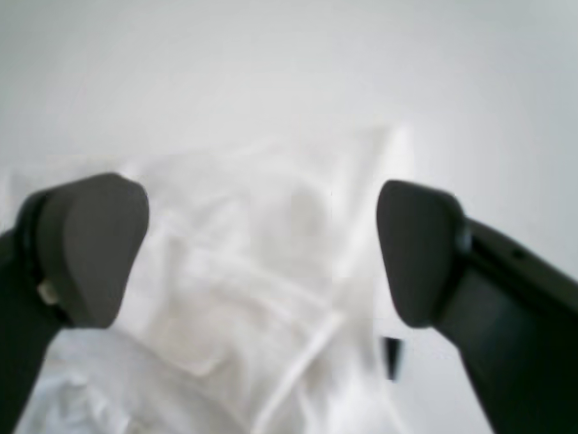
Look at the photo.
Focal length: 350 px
which one closer to camera, point <146, 325> or point <55, 173>?
Answer:
Point <146, 325>.
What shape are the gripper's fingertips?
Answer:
They are rounded, like wide paddles.
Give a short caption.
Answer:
White fabric between dark gripper fingers
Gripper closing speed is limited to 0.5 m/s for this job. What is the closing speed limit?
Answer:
The closing speed limit is 0.5 m/s.
Tell me how far into the scene point <481, 138> sits, measured from the camera.
Answer:
About 21.6 cm.
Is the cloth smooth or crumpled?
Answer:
The cloth is crumpled.
In this picture, how far from the camera is point <380, 356>?
Answer:
About 19.0 cm.
Let me know the depth of the point at <226, 298>.
Answer:
About 20.8 cm.
